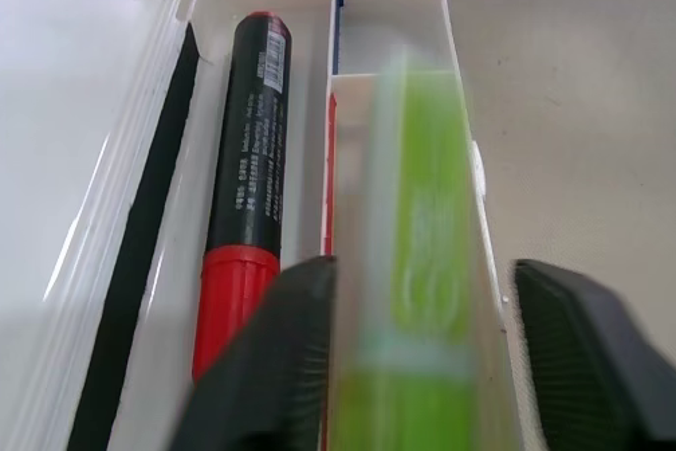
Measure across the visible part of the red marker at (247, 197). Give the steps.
Physical size ≈ 1.7 cm
Opposite edges: (213, 193), (281, 202)
Apparent size = √((281 − 213)² + (202 − 193)²) = 69 px
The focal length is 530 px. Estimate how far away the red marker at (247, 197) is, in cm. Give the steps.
Depth = focal length × physical size / apparent size = 530 × 1.7 / 69 = 13.1 cm
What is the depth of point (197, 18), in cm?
18.0
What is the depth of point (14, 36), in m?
0.119
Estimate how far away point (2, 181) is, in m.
0.105
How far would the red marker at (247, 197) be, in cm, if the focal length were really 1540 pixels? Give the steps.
Depth = focal length × physical size / apparent size = 1540 × 1.7 / 69 = 37.9 cm
